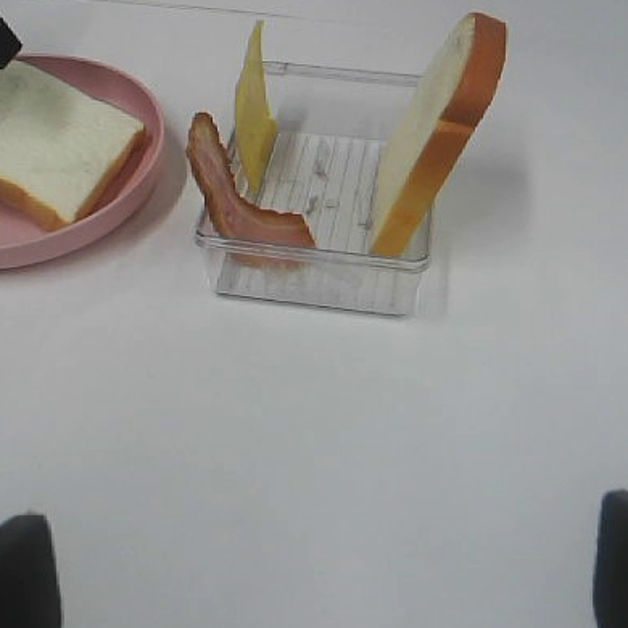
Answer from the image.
the bacon left-right relation to gripper = left
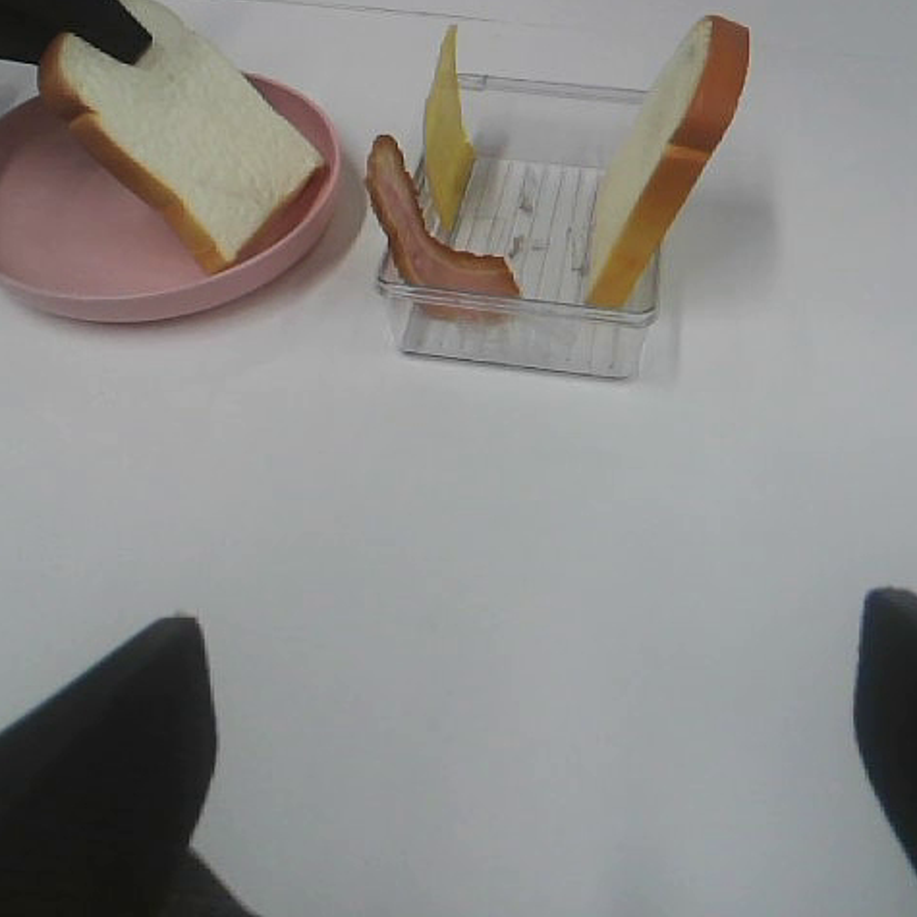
the bacon left-right relation to gripper = left
